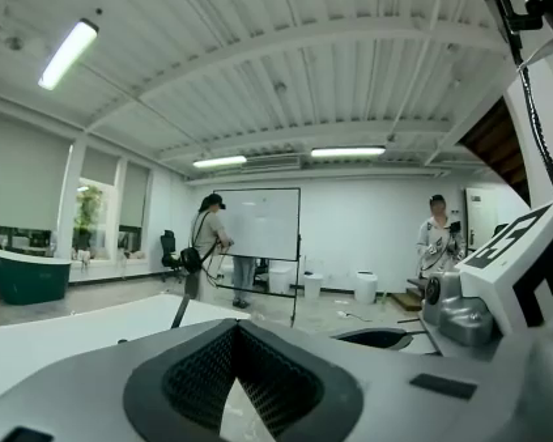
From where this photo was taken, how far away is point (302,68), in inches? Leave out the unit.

75.5

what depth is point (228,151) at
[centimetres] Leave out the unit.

394.6

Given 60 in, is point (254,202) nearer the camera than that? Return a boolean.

False

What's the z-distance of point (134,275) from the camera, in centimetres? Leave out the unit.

341.1

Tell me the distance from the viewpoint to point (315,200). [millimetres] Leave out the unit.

4496

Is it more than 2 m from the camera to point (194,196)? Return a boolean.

True

